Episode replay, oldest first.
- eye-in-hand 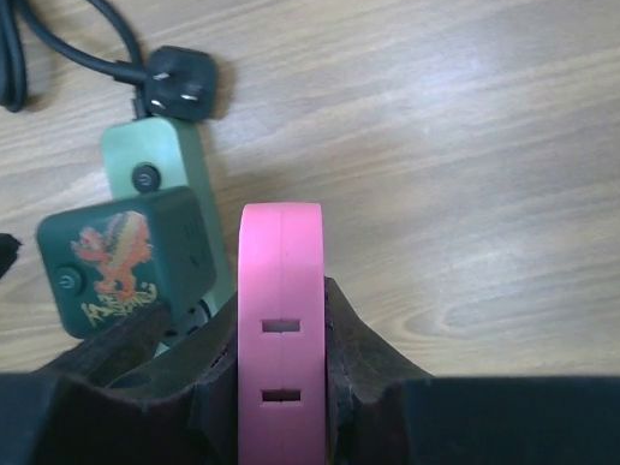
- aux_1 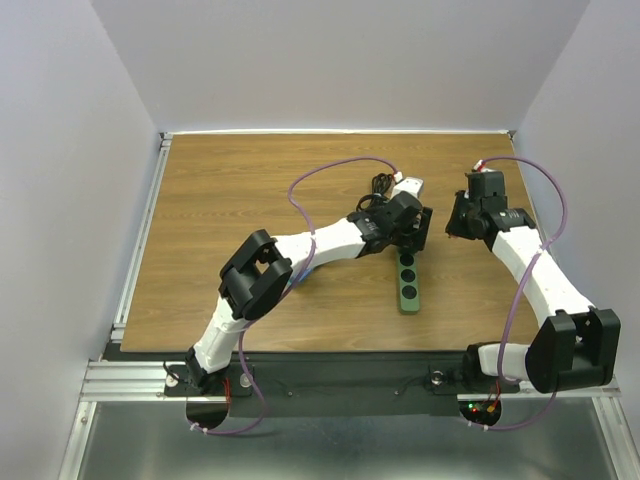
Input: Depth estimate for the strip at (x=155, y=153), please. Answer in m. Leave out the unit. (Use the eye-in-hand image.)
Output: 0.248
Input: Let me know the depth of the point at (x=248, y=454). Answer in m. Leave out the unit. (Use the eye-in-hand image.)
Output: 0.089
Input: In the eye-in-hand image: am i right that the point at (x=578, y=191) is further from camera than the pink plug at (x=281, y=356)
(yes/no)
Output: Yes
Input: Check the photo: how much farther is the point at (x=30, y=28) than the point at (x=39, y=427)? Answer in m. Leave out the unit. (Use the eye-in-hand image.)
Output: 0.227
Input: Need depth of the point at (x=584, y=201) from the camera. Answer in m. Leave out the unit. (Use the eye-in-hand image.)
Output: 0.251
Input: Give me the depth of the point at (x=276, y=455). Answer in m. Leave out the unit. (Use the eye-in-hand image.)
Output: 0.089
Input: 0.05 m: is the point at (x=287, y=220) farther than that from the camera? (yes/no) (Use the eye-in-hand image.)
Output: Yes
